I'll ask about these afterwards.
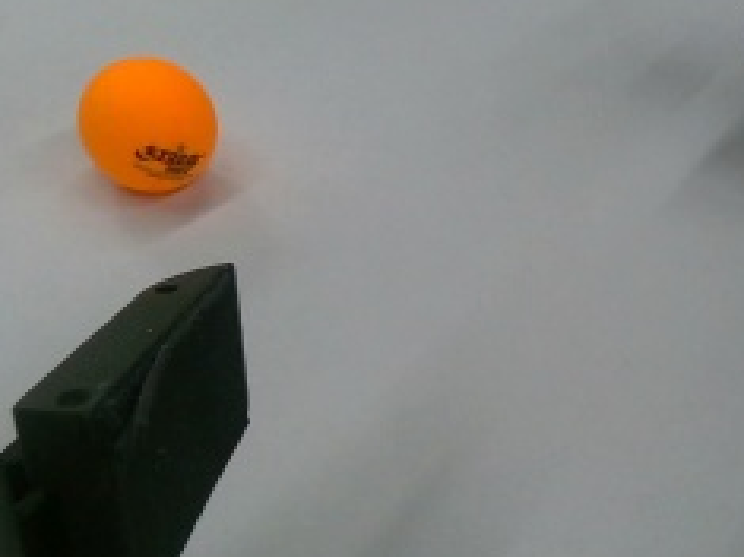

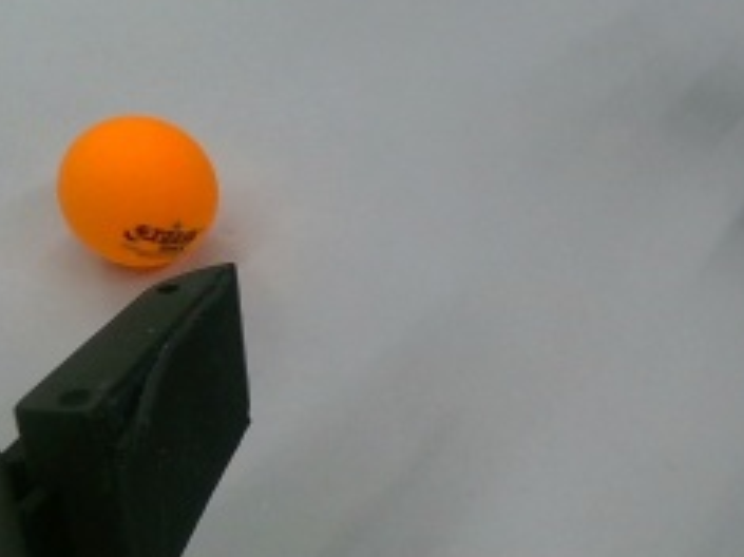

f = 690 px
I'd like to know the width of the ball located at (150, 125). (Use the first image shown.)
approx. 1.5 inches
